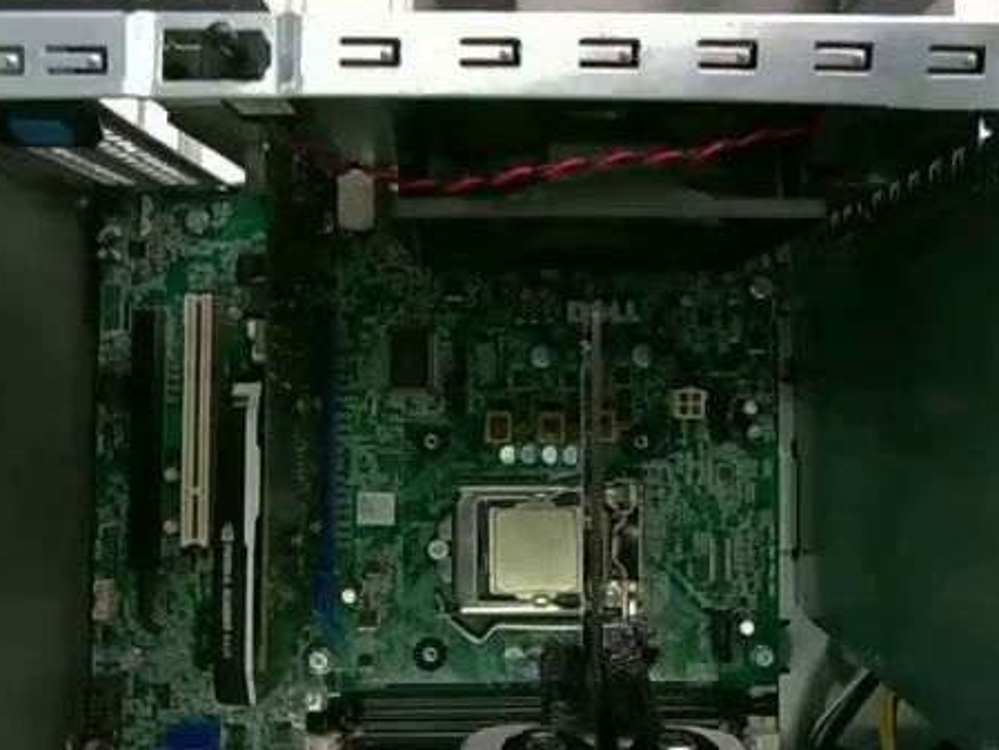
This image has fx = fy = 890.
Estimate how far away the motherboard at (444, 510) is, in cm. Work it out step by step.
Actual size ~ 24.2 cm
Edges: (96, 510), (777, 510)
Size in the image = 777 - 96 = 681 px
Depth = focal length * actual size / size in the image = 890 * 24.2 / 681 = 31.6 cm
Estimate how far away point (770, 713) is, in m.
0.311
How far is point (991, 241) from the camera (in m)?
0.190
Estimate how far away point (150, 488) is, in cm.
30.5
